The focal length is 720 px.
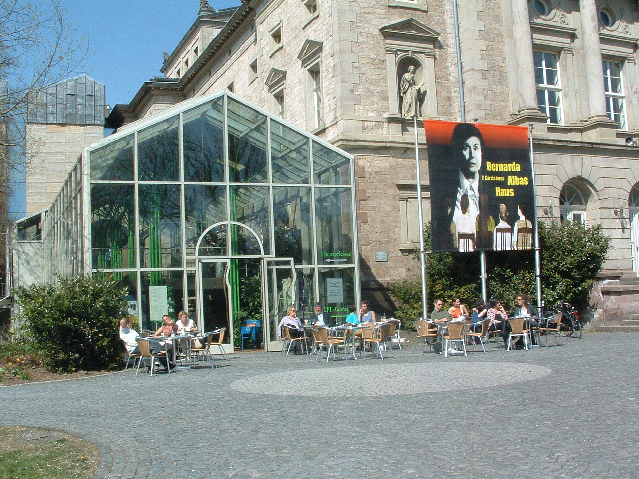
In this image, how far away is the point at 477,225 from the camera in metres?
20.7

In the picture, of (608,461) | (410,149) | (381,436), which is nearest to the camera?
(608,461)

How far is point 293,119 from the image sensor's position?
2756cm

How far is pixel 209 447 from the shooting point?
23.4ft

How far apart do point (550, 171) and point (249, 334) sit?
12637mm

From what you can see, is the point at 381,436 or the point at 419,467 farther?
the point at 381,436

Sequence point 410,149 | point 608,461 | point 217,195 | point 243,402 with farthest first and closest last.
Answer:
point 410,149 > point 217,195 > point 243,402 > point 608,461

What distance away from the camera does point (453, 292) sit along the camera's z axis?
21650 mm

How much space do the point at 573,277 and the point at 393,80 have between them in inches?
342

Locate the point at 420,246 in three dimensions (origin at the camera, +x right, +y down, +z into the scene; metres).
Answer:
(2.82, 0.20, 20.04)

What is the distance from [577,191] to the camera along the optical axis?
26.2 m

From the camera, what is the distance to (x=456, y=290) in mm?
21680

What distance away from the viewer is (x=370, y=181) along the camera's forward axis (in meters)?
23.3

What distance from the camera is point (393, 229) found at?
76.8 feet

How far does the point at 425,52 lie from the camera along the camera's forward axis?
24.8 meters

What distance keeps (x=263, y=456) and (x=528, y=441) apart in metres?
2.49

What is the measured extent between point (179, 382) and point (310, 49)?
52.2 ft

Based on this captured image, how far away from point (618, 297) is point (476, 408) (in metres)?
15.8

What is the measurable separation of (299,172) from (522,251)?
770cm

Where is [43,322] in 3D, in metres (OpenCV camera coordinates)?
(-5.62, 1.70, 14.71)

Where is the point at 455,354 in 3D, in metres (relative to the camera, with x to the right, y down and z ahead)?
(3.03, 2.57, 16.10)

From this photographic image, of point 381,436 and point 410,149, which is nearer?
point 381,436

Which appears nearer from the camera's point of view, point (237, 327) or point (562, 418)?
point (562, 418)
